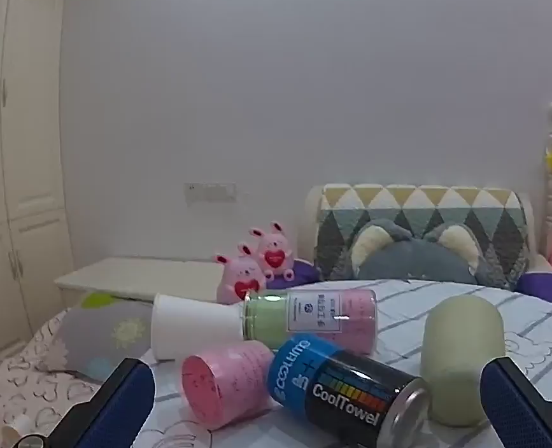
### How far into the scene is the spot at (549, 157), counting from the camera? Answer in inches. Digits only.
40.7

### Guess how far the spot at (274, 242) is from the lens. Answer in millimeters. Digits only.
1067

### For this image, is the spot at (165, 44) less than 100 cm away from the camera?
nope

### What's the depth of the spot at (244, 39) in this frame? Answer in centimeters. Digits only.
139.2

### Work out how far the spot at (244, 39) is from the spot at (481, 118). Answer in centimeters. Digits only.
91.1

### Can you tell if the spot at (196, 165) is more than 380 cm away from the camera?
nope

